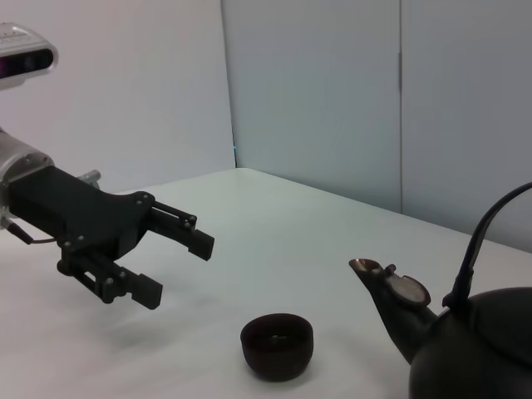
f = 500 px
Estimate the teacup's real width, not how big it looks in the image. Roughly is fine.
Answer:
5 centimeters wide.
